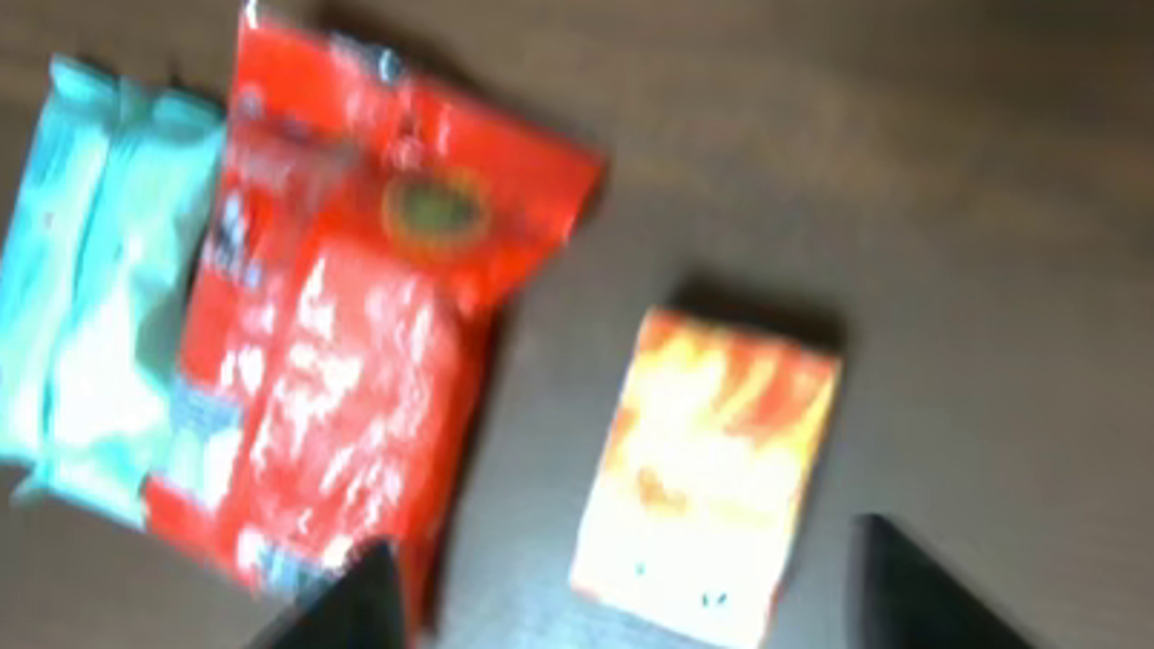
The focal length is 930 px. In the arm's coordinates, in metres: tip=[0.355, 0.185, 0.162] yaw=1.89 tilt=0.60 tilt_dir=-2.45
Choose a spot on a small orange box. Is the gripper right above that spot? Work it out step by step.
Small orange box: at (727, 389)
Where the gripper would land: (746, 476)
Error right in the picture ≈ -0.004 m
Error up in the picture ≈ 0.021 m
Picture right, in the arm's axes = (cos(yaw), sin(yaw)) = (cos(1.89), sin(1.89)) = (-0.314, 0.949)
Picture up, in the arm's axes = (-sin(yaw), cos(yaw)) = (-0.949, -0.314)
Move = error right × picture right + error up × picture up = -0.004 × (-0.314, 0.949) + 0.021 × (-0.949, -0.314) = (-0.019, -0.010) m
New position = tip + move = (0.355, 0.185) + (-0.019, -0.010) = (0.336, 0.175) m
Length of the move = √((-0.019)² + (-0.010)²) = 0.021 m
Lined up (within 0.02 m)? 0.021 ≥ 0.02, so no
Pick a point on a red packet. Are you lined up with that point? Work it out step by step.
Red packet: at (403, 199)
Where the gripper would land: (746, 476)
Error right in the picture ≈ -0.091 m
Error up in the picture ≈ 0.072 m
Picture right, in the arm's axes = (cos(yaw), sin(yaw)) = (cos(1.89), sin(1.89)) = (-0.314, 0.949)
Picture up, in the arm's axes = (-sin(yaw), cos(yaw)) = (-0.949, -0.314)
Move = error right × picture right + error up × picture up = -0.091 × (-0.314, 0.949) + 0.072 × (-0.949, -0.314) = (-0.040, -0.109) m
New position = tip + move = (0.355, 0.185) + (-0.040, -0.109) = (0.315, 0.076) m
Length of the move = √((-0.040)² + (-0.109)²) = 0.116 m
Lined up (within 0.02 m)? 0.116 ≥ 0.02, so no
